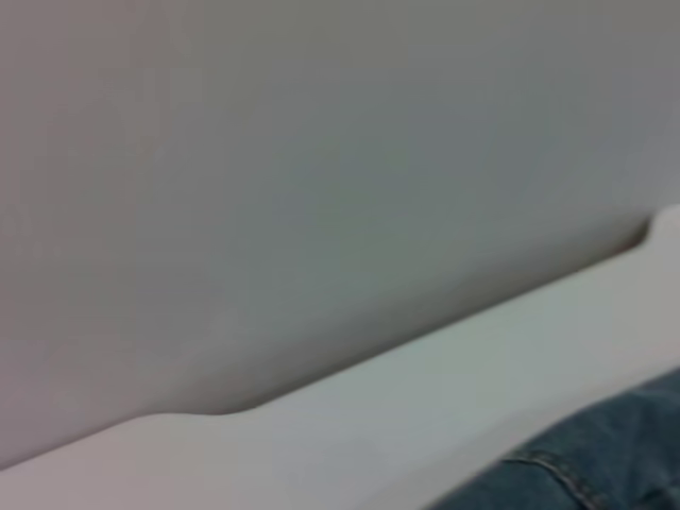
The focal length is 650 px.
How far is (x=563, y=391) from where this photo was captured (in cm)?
35.5

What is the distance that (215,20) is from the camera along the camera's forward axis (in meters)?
0.23

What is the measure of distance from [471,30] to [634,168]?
7.92 inches

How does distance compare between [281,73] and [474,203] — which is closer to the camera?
[281,73]

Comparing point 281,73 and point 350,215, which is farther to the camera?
point 350,215

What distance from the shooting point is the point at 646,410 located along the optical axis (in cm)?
31.0

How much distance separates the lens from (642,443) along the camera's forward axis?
0.30 m

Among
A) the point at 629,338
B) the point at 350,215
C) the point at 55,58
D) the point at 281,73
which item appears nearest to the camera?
the point at 55,58

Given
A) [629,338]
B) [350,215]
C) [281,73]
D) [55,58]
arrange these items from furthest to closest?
1. [629,338]
2. [350,215]
3. [281,73]
4. [55,58]

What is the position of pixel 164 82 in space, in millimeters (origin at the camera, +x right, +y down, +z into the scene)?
(-60, -63, 234)

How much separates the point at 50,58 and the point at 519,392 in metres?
0.28

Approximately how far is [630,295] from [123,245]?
314 mm

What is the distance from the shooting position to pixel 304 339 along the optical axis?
1.187 feet

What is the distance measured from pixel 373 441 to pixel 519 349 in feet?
0.36

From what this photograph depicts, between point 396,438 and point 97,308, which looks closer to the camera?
point 97,308

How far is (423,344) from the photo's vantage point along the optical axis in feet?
1.24

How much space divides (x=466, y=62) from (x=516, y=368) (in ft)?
0.56

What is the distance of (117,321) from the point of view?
288 mm

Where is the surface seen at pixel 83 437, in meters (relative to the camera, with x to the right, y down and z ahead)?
(-0.122, 0.088, 0.322)

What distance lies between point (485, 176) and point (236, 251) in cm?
14.7

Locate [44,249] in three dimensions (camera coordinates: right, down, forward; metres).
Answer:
(-0.110, -0.003, 0.250)

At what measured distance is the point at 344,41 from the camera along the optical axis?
26.2cm

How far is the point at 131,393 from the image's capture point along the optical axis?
320 mm
